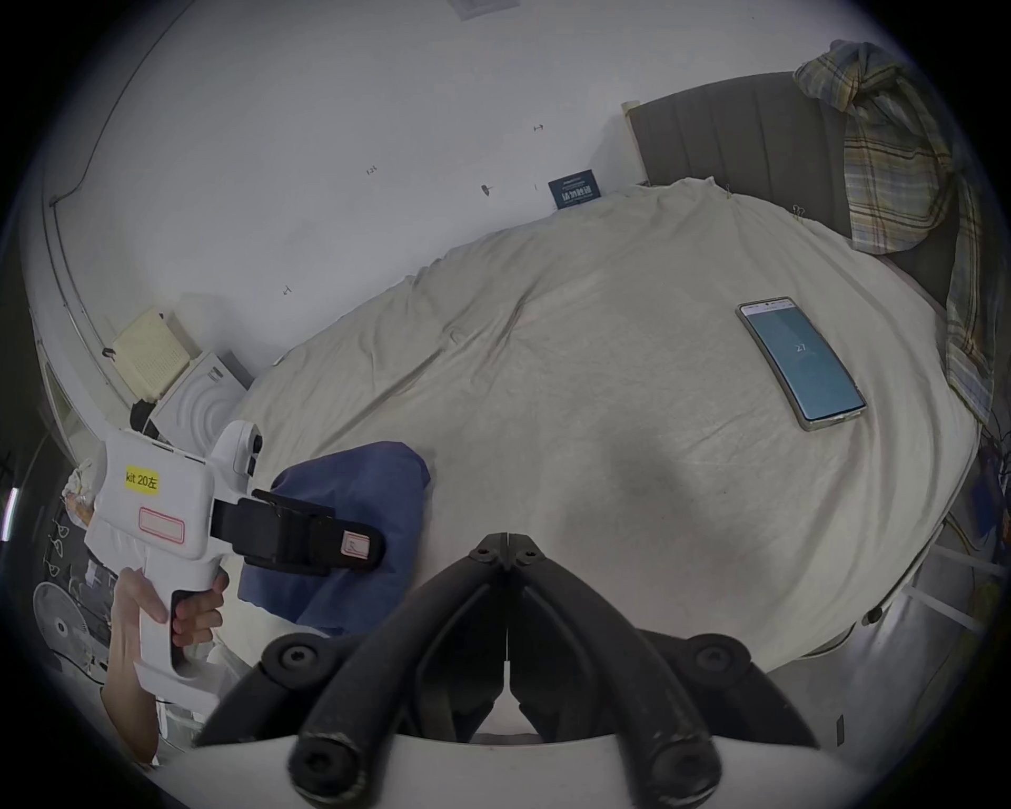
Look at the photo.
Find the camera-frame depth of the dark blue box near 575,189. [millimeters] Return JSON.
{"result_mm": 905}
